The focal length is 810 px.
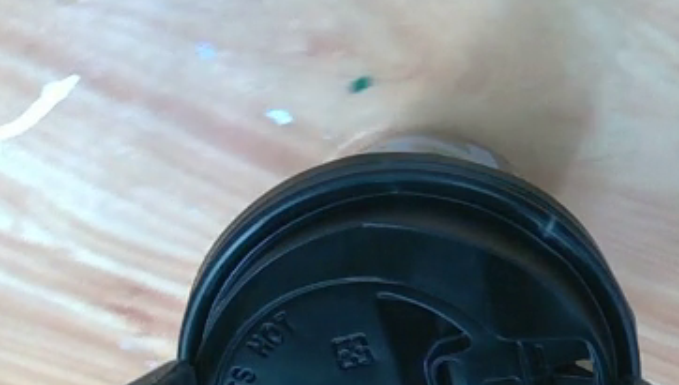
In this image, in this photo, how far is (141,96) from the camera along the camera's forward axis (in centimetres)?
24.0

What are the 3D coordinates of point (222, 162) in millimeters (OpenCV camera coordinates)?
(-33, -8, 243)

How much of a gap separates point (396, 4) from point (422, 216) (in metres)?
0.10

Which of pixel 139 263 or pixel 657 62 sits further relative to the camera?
pixel 139 263

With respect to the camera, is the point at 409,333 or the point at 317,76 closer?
the point at 409,333

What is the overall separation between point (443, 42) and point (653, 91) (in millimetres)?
60

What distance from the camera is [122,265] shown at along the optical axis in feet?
0.85

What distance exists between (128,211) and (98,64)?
0.04 m

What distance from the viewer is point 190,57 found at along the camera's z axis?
0.771ft

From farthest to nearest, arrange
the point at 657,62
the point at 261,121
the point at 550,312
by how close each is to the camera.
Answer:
the point at 261,121
the point at 657,62
the point at 550,312

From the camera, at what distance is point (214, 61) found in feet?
0.77

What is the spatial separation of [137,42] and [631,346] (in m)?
0.16

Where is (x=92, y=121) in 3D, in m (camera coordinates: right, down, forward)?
(-0.070, -0.020, 0.245)

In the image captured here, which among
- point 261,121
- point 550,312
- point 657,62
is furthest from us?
point 261,121

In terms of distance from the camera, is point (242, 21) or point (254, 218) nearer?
point (254, 218)

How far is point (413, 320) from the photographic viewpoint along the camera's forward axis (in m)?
0.13

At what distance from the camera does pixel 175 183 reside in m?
0.25

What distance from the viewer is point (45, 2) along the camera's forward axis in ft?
0.78

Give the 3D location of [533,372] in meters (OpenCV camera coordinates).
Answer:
(0.033, 0.030, 0.130)

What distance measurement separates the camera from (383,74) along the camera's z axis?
228 millimetres

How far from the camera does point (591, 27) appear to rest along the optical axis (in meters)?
0.22

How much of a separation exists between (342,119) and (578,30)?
6.9 centimetres
